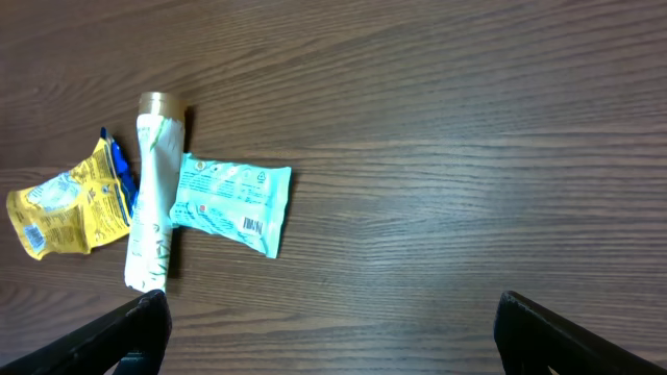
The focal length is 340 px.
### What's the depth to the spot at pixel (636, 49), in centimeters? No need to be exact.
27 cm.

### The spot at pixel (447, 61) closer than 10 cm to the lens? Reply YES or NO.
NO.

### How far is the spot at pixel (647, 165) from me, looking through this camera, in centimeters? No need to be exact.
25 cm.

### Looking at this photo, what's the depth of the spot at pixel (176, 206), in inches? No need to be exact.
13 in.

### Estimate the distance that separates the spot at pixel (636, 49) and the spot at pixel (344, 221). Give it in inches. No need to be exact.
11 in.

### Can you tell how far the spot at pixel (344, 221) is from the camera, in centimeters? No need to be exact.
32 cm.

